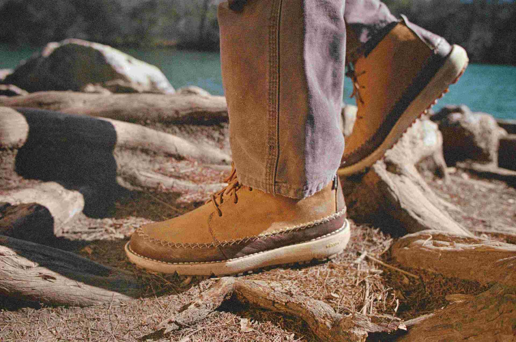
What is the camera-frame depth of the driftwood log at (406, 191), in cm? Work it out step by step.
Edge pixels: (346, 178), (472, 235)
True span across the line of sight ~ 22.2 cm
Apparent span = sqrt((472 - 346)**2 + (235 - 178)**2) = 138 px
Focal length ~ 790 px
Depth = focal length * true span / apparent span = 790 * 22.2 / 138 = 127.1 cm
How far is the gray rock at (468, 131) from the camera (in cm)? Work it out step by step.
Edge pixels: (441, 132), (506, 132)
True span across the line of sight ~ 23.8 cm
Apparent span = 506 - 441 = 65 px
Depth = focal length * true span / apparent span = 790 * 23.8 / 65 = 289.3 cm
